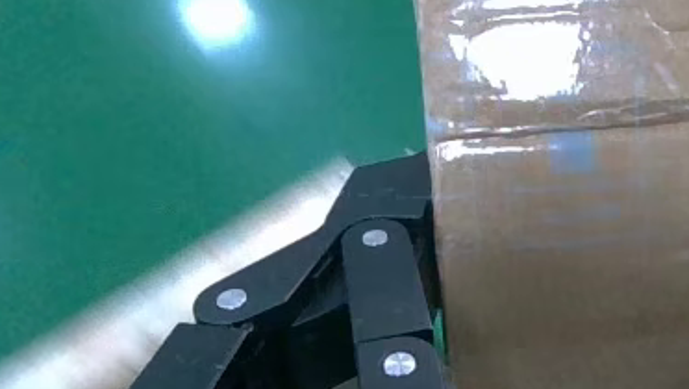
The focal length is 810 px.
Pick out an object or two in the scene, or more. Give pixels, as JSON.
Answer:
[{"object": "box", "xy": [593, 280]}]

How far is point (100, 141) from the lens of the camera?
28.23 inches

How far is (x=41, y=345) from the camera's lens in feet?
2.225

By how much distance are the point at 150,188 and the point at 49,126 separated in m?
0.113

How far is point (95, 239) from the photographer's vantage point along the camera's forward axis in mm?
692

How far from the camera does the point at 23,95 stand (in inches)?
29.72

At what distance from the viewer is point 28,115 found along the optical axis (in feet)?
2.444

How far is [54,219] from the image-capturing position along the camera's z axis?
708mm

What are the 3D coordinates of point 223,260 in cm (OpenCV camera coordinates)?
(-8.7, 4.9, 65.4)

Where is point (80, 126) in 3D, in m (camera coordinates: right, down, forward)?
(-0.212, -0.058, 0.727)

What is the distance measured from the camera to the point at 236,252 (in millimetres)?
653

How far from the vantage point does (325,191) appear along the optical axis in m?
0.651
